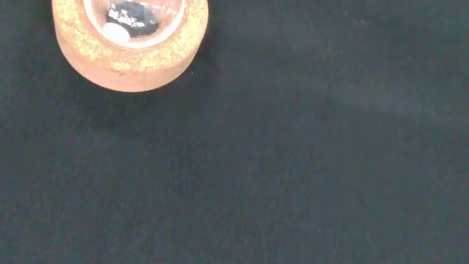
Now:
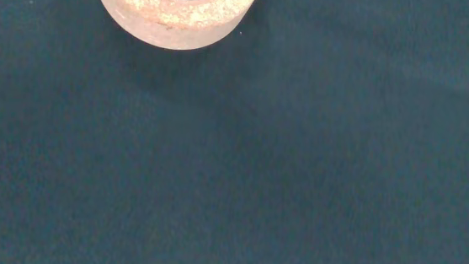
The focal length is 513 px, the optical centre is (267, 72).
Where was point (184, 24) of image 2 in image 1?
[135, 70]
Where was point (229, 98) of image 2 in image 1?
[182, 132]
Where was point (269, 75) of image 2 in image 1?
[218, 109]
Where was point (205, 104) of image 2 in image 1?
[159, 139]
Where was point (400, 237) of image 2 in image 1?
[343, 250]
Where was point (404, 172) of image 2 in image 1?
[346, 190]
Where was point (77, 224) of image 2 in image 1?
[45, 255]
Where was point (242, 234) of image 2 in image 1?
[197, 255]
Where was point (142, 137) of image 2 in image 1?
[102, 173]
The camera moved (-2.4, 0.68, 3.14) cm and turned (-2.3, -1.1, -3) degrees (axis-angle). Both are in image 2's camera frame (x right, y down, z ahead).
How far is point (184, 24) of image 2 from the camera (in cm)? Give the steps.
Match in image 1: (135, 70)
Lens distortion: small
Without the rotation = (135, 70) rotated by (2.3, 1.1, 3) degrees = (146, 43)
Shift in x = 146 − 184 = -38 px
Pixels from centre = 146 − 267 = -121 px
Depth = (focal length × move right − pixels from centre × move ahead) ÷ shift = (513 × (-2.4) − (-121) × 3.14) ÷ (-38) = (-1231.2 − (-379.94)) ÷ (-38) = -851.26 ÷ (-38) = 22.4 cm
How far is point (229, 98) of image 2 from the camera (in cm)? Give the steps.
Match in image 1: (182, 132)
Lens distortion: small
Without the rotation = (182, 132) rotated by (2.3, 1.1, 3) degrees = (190, 107)
Shift in x = 190 − 229 = -39 px
Pixels from centre = 190 − 267 = -77 px
Depth = (focal length × move right − pixels from centre × move ahead) ÷ shift = (513 × (-2.4) − (-77) × 3.14) ÷ (-39) = (-1231.2 − (-241.78)) ÷ (-39) = -989.42 ÷ (-39) = 25.4 cm
